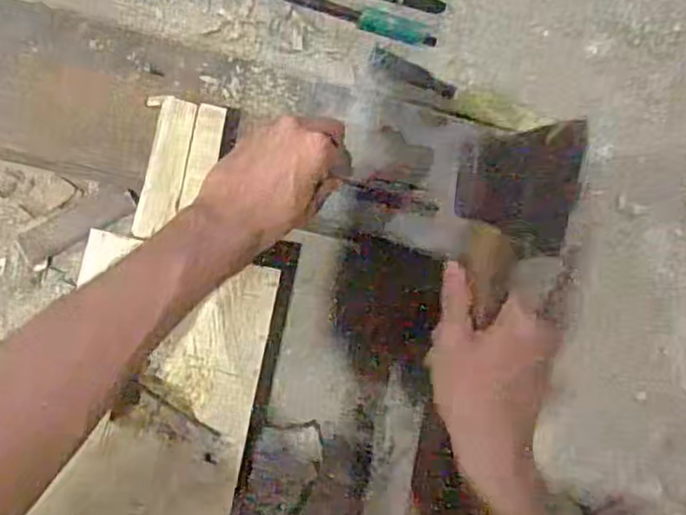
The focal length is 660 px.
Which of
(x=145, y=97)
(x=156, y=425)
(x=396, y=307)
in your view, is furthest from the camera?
(x=396, y=307)

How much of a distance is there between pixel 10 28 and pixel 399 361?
0.421 meters

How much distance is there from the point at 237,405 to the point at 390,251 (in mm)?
206

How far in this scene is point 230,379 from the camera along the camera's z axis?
17.94 inches

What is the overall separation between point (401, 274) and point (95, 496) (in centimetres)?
30.7

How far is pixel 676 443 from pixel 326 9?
0.530 meters

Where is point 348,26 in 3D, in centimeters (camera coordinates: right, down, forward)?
(0.3, -21.2, 60.6)

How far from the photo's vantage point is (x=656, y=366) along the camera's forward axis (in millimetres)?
685

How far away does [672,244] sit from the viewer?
68.5 cm

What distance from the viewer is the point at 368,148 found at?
1.779ft

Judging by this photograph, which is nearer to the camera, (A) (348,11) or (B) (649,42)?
(A) (348,11)

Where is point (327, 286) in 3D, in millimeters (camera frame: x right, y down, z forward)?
(-16, 25, 593)

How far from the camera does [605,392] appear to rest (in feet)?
2.232

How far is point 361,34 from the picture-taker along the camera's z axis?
60.8cm

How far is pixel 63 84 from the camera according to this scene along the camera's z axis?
1.560 feet

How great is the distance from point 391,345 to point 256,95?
0.250 meters

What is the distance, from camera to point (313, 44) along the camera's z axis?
59.8cm

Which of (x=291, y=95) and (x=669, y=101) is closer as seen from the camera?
(x=291, y=95)

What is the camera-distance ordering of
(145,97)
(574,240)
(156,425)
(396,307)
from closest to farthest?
(156,425) → (145,97) → (396,307) → (574,240)

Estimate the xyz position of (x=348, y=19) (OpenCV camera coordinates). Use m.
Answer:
(0.003, -0.218, 0.605)

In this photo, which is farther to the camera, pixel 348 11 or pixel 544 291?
pixel 544 291

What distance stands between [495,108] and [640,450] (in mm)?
357

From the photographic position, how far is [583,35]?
687mm
